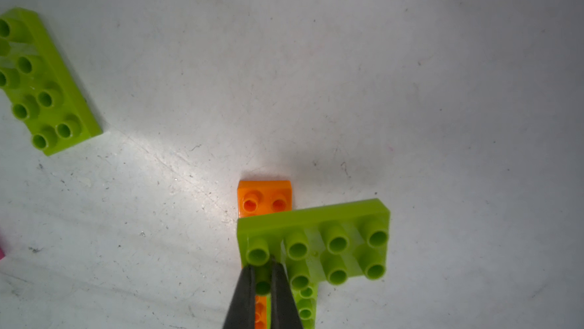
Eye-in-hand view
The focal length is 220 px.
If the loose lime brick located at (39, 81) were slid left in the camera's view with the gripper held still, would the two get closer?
no

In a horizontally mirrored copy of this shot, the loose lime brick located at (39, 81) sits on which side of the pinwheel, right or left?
right

